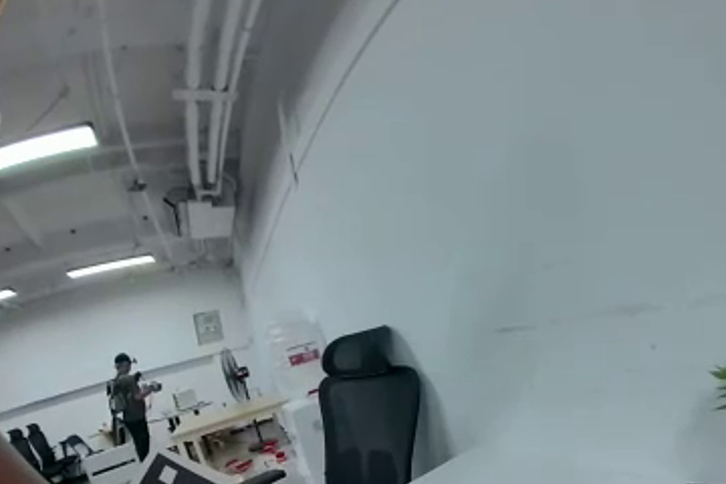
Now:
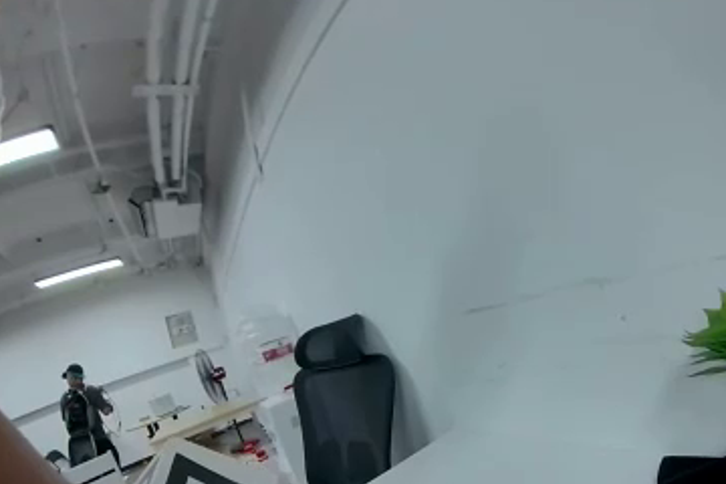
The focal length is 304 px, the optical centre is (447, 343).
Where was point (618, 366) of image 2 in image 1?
[645, 393]
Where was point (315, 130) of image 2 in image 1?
[352, 143]
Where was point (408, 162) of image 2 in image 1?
[444, 181]
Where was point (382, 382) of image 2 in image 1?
[407, 394]
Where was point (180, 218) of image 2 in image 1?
[213, 220]
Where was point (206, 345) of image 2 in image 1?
[231, 345]
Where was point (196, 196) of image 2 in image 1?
[230, 199]
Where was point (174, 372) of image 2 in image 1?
[198, 368]
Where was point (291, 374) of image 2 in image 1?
[317, 379]
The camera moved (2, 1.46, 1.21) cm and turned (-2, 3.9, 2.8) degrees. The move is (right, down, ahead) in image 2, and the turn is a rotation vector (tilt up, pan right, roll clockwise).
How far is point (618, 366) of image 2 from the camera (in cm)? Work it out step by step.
Same point in image 1: (645, 393)
Lens distortion: too large to triangulate
Estimated depth: about 46.6 cm
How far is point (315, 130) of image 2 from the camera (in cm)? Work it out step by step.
Same point in image 1: (352, 143)
Lens distortion: too large to triangulate
Estimated depth: about 91.0 cm
